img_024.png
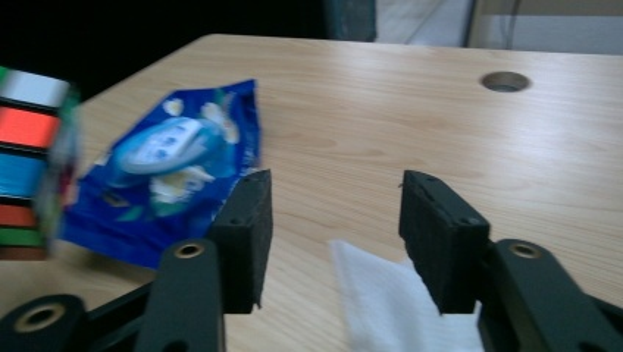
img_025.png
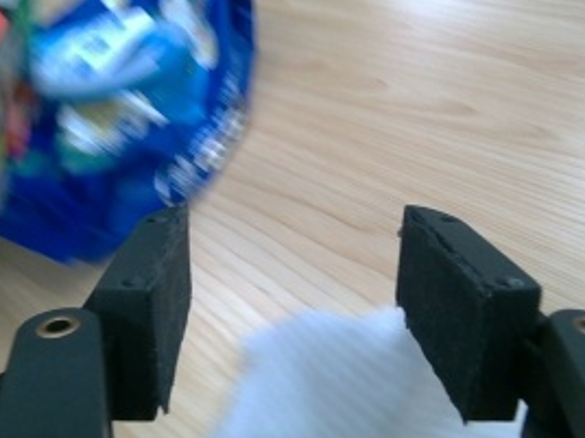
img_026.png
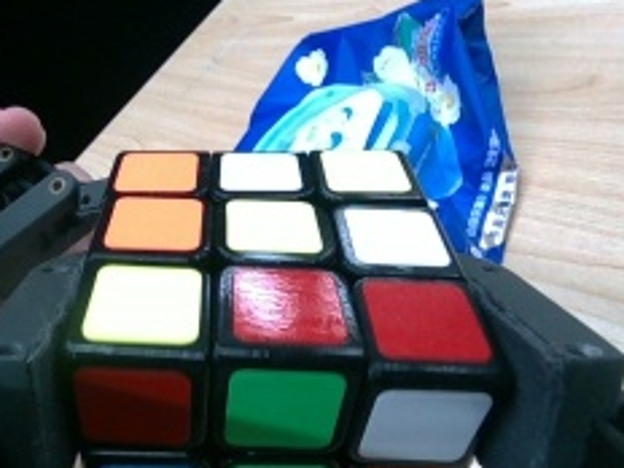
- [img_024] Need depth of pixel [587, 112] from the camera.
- 297 mm
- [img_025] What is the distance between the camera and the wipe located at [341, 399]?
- 157 mm
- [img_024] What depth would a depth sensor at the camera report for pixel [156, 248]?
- 221 mm
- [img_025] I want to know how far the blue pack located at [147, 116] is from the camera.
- 216 mm
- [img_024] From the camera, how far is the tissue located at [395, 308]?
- 186 mm
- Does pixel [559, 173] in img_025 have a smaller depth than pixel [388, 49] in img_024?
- Yes
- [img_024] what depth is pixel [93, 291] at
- 236 mm
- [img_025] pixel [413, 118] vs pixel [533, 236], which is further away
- Pixel [413, 118]
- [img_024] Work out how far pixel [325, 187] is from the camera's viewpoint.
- 279 mm
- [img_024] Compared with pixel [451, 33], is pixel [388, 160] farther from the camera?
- No
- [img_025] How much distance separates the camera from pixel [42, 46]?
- 246 mm
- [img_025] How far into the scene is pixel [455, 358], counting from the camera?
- 81 mm
